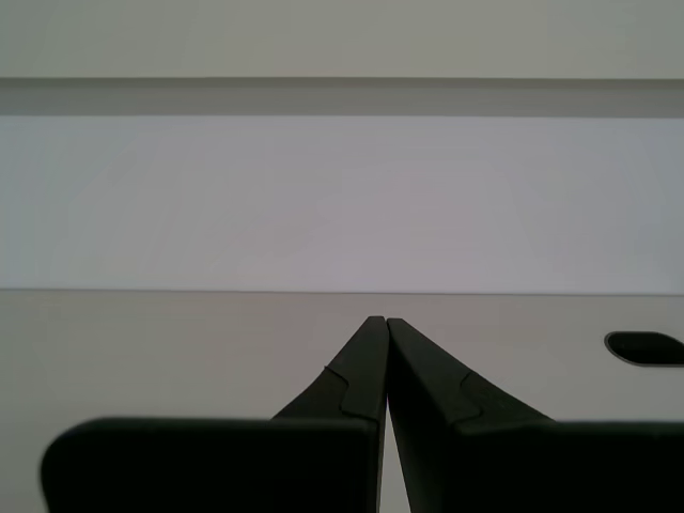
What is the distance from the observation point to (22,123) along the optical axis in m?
0.53

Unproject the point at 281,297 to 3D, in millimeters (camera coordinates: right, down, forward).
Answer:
(-100, 58, 618)

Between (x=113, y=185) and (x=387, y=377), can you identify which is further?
(x=113, y=185)

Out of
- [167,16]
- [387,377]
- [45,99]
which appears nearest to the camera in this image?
[387,377]

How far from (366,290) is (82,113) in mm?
444

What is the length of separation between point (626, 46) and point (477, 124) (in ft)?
0.53

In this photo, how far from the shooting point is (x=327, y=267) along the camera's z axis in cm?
61.6

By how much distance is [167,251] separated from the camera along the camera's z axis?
611 mm

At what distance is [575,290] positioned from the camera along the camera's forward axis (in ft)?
2.01

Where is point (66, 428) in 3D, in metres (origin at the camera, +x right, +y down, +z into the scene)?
(-0.291, 0.175, 0.422)

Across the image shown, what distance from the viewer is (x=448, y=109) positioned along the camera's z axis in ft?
1.64

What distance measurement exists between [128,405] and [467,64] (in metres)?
0.51

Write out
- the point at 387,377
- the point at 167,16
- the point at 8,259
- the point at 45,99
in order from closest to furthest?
the point at 387,377 < the point at 167,16 < the point at 45,99 < the point at 8,259

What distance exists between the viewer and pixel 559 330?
1.781 feet

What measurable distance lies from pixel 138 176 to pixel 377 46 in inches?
14.13

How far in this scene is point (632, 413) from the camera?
43.0 cm

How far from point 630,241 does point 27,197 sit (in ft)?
2.78

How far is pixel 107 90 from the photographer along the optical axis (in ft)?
1.65

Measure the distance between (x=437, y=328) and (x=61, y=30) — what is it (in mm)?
544

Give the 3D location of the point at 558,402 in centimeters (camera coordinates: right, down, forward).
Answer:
(22.6, 15.5, 44.3)

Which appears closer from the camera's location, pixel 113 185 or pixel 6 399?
pixel 6 399

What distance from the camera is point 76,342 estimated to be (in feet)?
1.75

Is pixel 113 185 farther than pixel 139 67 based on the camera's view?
Yes
